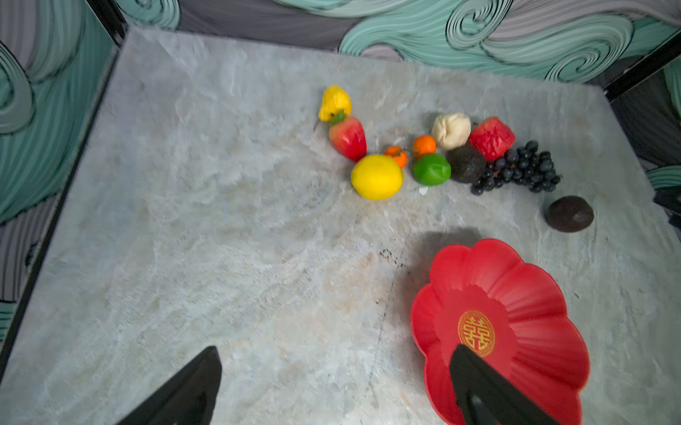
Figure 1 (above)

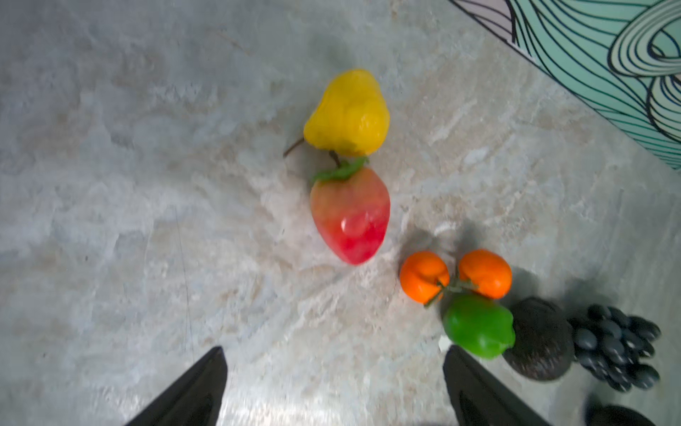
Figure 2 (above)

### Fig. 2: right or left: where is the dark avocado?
right

